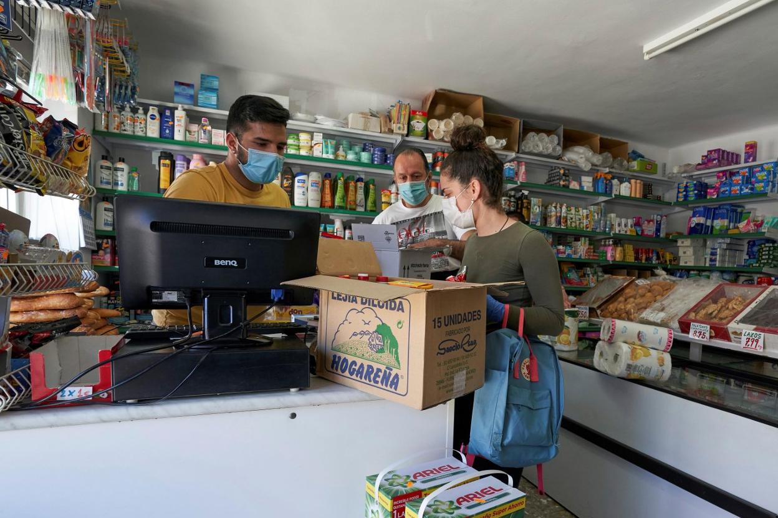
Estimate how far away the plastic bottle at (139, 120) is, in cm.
348.8
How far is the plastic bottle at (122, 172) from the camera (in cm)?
346.9
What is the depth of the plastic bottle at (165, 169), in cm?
363.7
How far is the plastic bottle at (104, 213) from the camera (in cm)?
344.9
